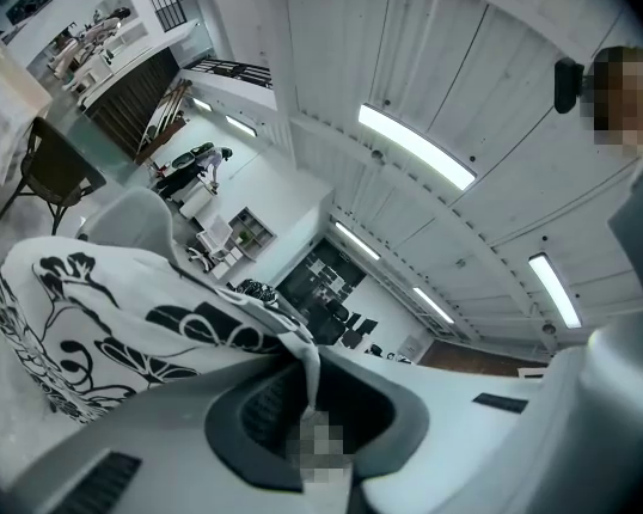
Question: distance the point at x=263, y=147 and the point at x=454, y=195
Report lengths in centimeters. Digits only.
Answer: 374.4

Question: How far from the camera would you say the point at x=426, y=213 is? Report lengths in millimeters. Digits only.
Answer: 2283

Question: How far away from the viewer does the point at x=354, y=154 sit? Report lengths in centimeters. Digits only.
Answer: 210.2

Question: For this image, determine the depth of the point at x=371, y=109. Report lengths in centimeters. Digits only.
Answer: 124.7

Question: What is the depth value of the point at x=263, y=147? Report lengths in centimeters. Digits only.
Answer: 352.3

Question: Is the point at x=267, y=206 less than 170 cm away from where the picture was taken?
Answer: No

